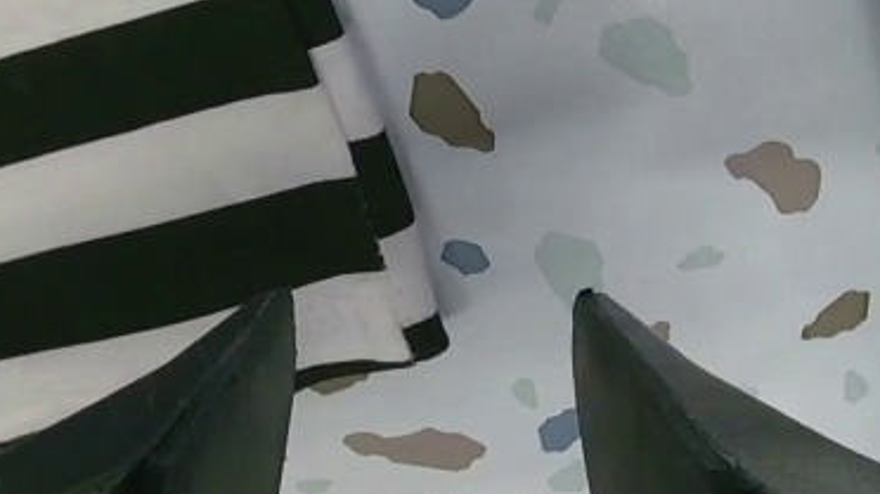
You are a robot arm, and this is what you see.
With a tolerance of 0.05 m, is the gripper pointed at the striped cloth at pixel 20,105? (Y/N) N
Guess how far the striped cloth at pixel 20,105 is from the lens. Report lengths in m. approx. 0.173 m
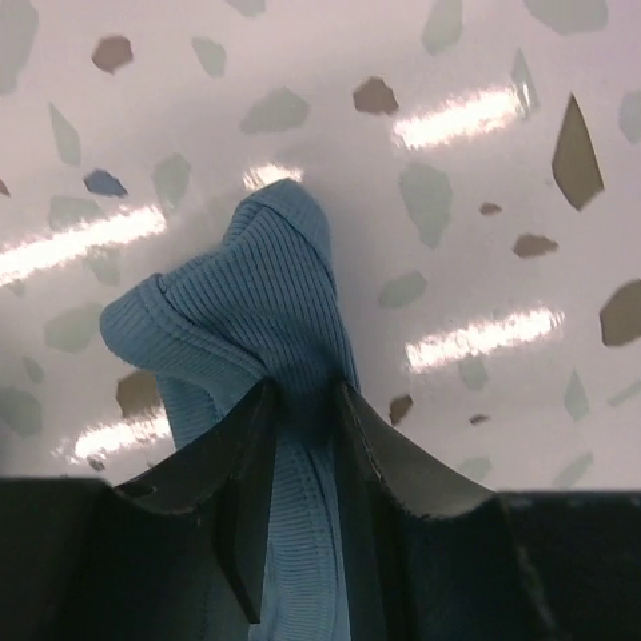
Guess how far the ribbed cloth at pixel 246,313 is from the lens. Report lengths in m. approx. 0.132 m
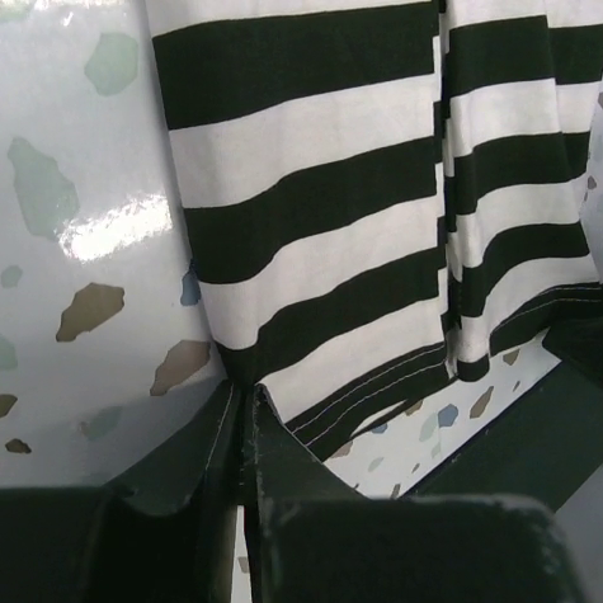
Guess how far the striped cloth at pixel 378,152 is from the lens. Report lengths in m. approx. 0.147 m
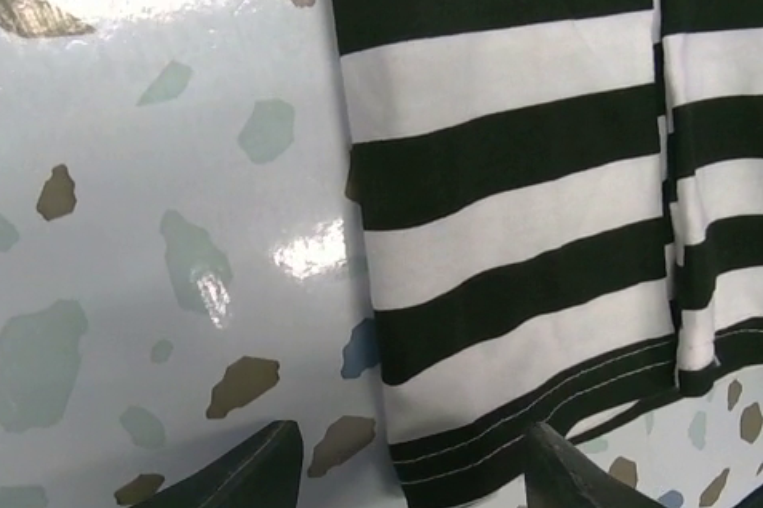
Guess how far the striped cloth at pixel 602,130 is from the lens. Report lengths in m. approx. 0.172 m
